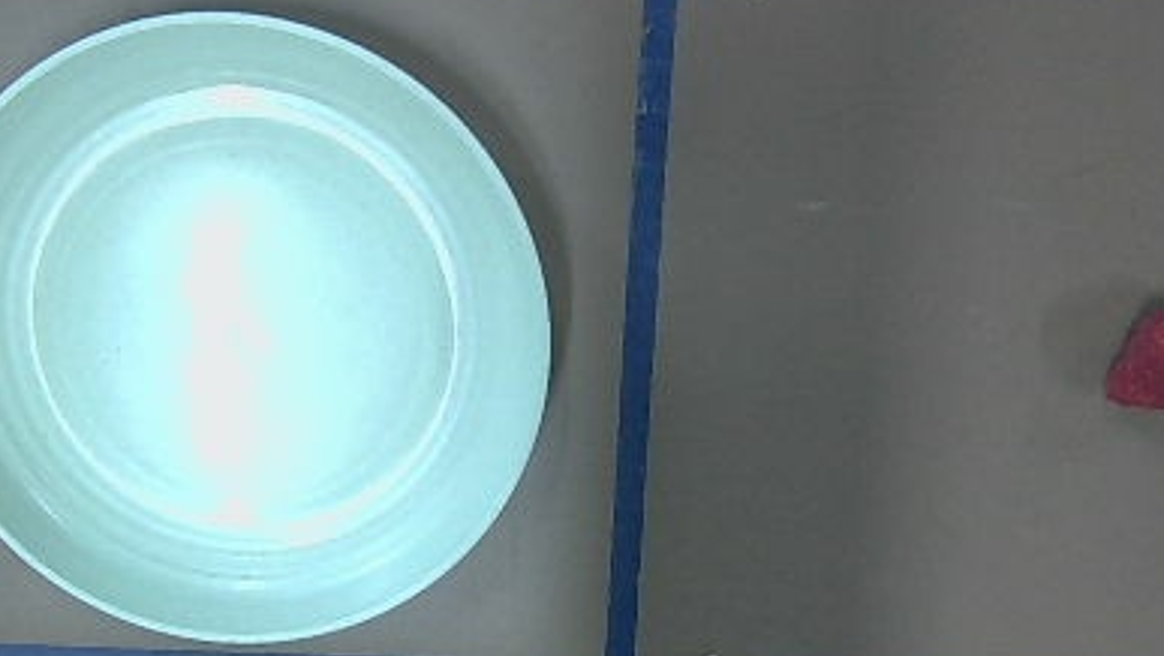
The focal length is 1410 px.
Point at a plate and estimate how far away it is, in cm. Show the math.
Pixel: (236, 320)
Endpoints: (228, 13), (228, 639)
Size in the image = 639 - 13 = 626 px
Real size ~ 19.7 cm
Depth = focal length * real size / size in the image = 1410 * 19.7 / 626 = 44.4 cm
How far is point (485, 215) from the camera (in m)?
0.421
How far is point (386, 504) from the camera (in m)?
0.455
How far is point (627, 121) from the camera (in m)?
0.428
